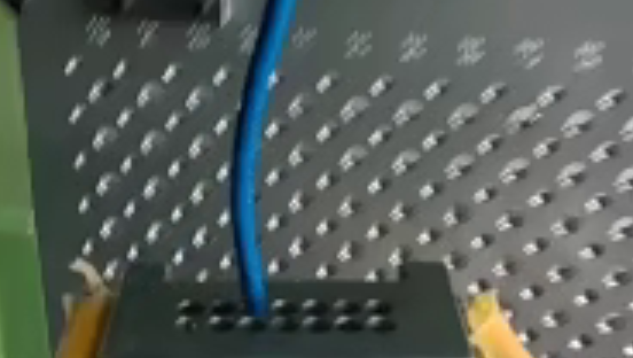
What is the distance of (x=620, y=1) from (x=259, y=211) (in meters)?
0.154

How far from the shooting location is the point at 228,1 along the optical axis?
14.84 inches

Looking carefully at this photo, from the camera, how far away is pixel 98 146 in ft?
1.348

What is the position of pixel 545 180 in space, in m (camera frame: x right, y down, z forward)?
(0.084, 0.001, 0.386)

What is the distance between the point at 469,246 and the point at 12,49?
0.193 m

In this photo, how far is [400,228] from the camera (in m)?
0.403

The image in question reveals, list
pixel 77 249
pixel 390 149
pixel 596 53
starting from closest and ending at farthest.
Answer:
pixel 596 53 < pixel 390 149 < pixel 77 249

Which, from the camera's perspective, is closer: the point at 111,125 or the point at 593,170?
the point at 593,170

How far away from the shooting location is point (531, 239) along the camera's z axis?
396 millimetres

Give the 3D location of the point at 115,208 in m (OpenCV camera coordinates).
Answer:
(-0.082, 0.012, 0.420)

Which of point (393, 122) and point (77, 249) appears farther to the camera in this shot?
point (77, 249)

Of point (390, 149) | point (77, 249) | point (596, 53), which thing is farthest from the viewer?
point (77, 249)

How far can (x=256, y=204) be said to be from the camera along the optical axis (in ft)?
1.342

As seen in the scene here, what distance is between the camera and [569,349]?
16.18 inches

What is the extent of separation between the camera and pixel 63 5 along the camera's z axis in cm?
39.0

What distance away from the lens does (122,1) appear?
14.88 inches

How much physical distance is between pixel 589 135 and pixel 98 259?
204mm

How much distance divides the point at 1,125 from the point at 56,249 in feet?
0.189

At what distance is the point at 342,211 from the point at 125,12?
4.44 inches

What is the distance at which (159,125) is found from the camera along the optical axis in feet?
1.322

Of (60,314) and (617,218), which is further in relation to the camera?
(60,314)

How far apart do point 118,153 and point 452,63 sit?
136mm

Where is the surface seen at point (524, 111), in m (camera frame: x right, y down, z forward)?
(0.075, -0.024, 0.378)
